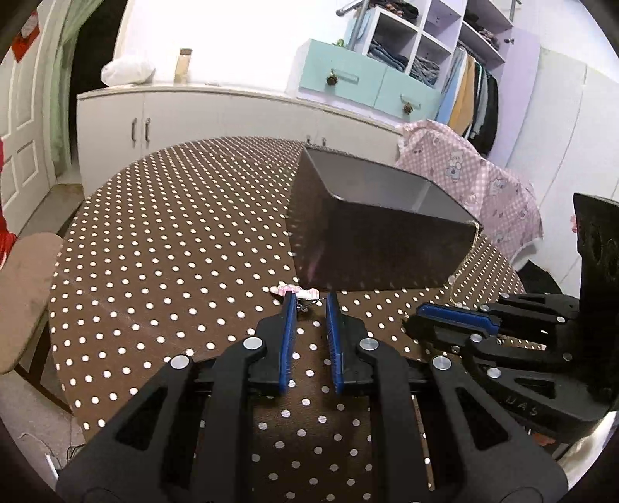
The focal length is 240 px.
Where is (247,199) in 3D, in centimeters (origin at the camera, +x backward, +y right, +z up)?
(-22.3, -6.2, 3.9)

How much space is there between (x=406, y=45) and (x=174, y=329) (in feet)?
4.58

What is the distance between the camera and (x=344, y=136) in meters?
0.95

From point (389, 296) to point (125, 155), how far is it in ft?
3.65

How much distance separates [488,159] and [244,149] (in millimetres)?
1502

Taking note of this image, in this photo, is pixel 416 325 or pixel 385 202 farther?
pixel 385 202

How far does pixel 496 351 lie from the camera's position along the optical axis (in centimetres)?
8.2

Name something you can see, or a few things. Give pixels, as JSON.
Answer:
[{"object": "pink-and-white hair clip", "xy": [296, 291]}]

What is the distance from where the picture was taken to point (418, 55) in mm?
887

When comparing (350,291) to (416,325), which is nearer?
(416,325)

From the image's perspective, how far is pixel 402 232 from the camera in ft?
0.44

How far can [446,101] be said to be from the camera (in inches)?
37.20

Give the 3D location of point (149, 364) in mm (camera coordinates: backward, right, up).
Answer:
(-81, -76, -58)

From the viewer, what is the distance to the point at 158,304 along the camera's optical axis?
10.9 centimetres

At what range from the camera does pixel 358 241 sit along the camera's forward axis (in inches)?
5.18

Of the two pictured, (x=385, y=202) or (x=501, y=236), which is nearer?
(x=385, y=202)

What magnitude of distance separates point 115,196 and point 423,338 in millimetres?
281

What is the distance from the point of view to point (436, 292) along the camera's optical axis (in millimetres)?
184
